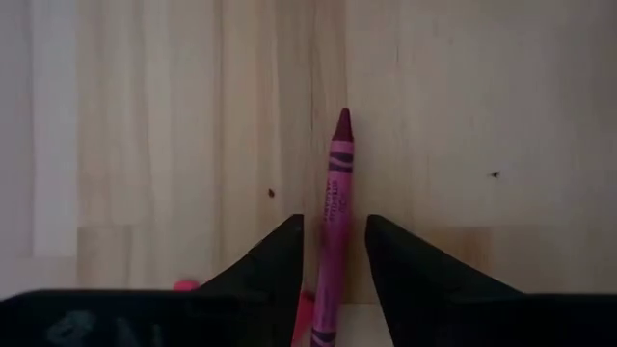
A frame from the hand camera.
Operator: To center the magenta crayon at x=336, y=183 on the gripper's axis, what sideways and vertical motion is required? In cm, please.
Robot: left 0.1 and up 1.7
